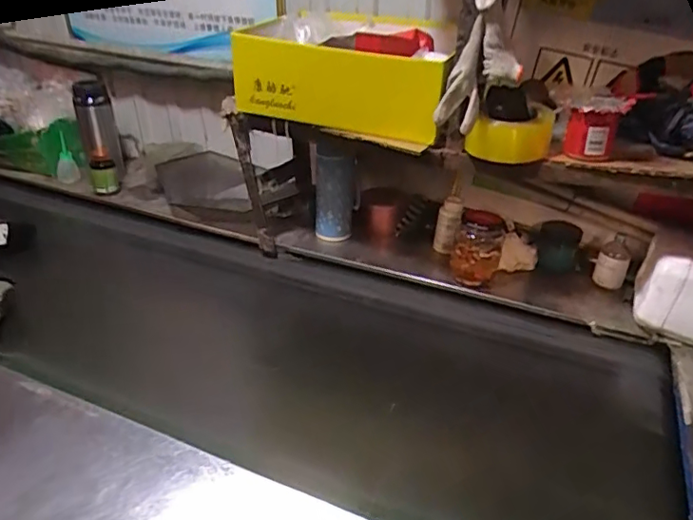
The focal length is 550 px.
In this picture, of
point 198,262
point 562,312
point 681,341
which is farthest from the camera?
point 198,262

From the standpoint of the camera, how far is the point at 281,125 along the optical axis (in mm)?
903

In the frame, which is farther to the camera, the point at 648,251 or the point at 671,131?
the point at 648,251

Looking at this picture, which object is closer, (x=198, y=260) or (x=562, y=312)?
(x=562, y=312)

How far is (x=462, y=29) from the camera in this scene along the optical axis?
71.9 centimetres

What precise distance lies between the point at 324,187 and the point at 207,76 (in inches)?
14.55

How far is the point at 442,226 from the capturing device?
41.43 inches

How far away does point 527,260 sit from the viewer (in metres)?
1.035

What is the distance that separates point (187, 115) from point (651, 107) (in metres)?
0.888

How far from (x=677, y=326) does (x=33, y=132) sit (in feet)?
4.313

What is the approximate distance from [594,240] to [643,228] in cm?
8.9

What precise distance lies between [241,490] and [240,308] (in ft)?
1.641

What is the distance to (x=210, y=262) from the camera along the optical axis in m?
1.045

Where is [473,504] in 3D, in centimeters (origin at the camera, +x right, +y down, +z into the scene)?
(14.4, 27.7, 61.7)

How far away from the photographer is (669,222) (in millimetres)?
975

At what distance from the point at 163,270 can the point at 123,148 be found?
0.476 meters

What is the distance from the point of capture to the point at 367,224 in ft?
3.662

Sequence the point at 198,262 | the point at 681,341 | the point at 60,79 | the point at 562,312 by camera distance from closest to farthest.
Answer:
the point at 681,341 → the point at 562,312 → the point at 198,262 → the point at 60,79

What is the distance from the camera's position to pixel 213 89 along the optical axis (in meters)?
1.242

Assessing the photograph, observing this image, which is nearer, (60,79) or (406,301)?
(406,301)

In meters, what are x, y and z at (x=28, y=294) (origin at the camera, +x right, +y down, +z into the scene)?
(-0.634, 0.068, 1.112)

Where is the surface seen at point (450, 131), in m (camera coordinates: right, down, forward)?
(0.152, -0.188, 0.796)

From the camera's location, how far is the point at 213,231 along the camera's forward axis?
1115 millimetres
